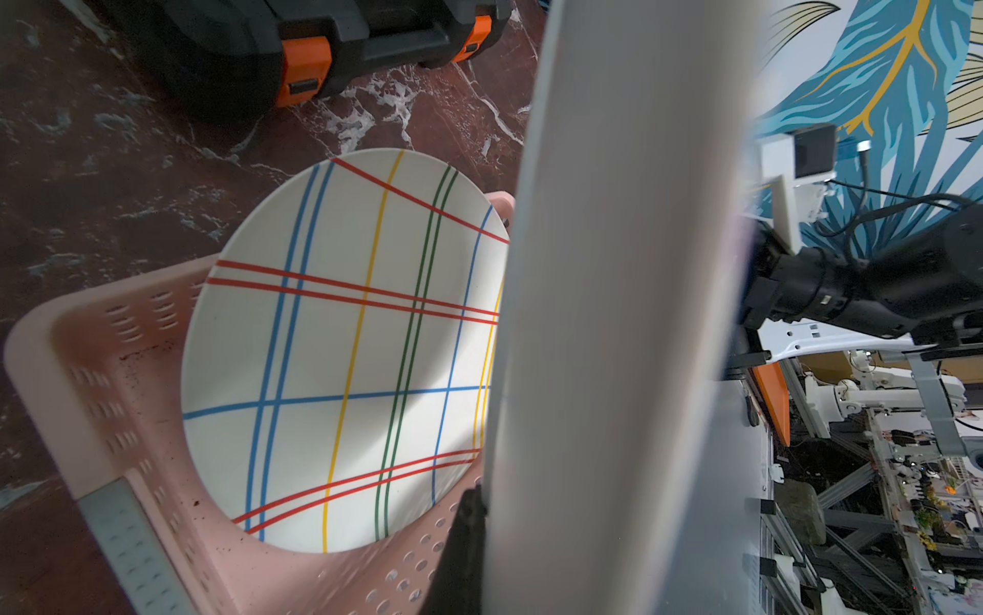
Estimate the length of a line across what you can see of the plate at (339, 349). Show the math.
Real size ≈ 22.5 cm
Opposite edges: (314, 552), (364, 150)
Size in the image = sqrt((364 - 314)^2 + (552 - 150)^2) = 405 px
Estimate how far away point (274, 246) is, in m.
0.172
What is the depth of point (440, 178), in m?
0.243
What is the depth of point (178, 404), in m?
0.199
